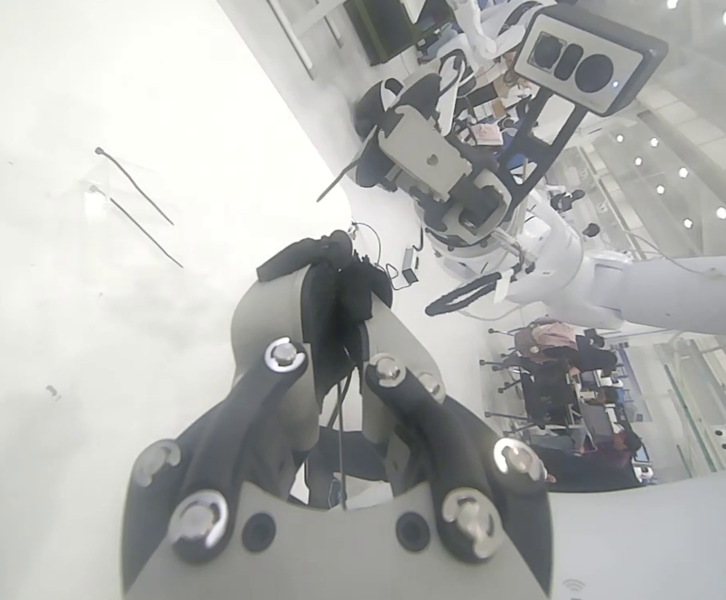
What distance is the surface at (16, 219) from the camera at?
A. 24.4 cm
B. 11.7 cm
A. 24.4 cm
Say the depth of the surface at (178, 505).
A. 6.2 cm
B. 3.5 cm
A. 6.2 cm
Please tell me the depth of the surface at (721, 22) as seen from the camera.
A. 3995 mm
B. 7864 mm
A. 3995 mm
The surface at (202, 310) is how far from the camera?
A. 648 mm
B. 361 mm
B. 361 mm
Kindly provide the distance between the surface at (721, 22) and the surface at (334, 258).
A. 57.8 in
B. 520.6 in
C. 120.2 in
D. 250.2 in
D. 250.2 in
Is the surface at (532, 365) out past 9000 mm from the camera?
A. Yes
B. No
B. No
